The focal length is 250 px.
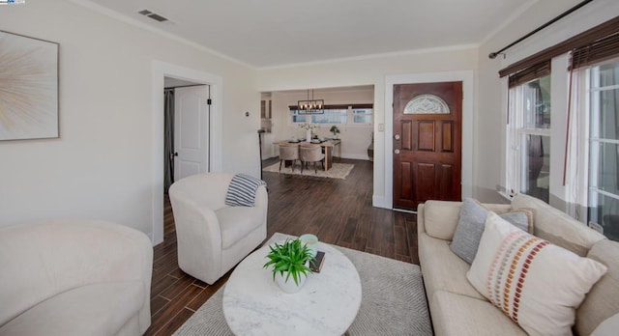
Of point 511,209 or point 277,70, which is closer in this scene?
point 511,209

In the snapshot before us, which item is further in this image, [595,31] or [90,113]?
[90,113]

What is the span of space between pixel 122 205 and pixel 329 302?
2.47m

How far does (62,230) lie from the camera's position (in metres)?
1.53

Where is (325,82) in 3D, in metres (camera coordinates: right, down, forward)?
(0.28, -1.50, 4.38)

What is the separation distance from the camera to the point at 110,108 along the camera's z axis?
2.46 m

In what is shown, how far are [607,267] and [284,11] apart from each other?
9.37 ft

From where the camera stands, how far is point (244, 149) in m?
4.65

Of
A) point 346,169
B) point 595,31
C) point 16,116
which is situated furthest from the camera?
point 346,169

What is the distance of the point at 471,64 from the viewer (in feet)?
11.6

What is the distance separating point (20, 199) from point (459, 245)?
328cm

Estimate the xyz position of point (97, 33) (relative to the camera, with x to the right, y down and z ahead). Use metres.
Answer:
(-1.99, -1.26, 2.35)

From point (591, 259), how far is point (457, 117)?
2.89 meters

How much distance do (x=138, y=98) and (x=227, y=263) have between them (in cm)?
200

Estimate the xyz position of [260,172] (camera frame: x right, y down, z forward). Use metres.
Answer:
(-1.01, 0.09, 5.20)

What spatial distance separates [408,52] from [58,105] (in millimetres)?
4146

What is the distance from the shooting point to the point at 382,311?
1.81 m

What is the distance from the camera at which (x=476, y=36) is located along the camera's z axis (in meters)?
3.18

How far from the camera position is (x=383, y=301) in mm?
1914

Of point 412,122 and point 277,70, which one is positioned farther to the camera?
point 277,70

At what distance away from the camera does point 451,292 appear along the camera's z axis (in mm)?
1396

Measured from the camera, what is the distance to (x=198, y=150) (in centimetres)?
392

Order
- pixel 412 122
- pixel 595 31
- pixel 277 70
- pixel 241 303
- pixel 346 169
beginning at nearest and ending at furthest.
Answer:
pixel 241 303 < pixel 595 31 < pixel 412 122 < pixel 277 70 < pixel 346 169
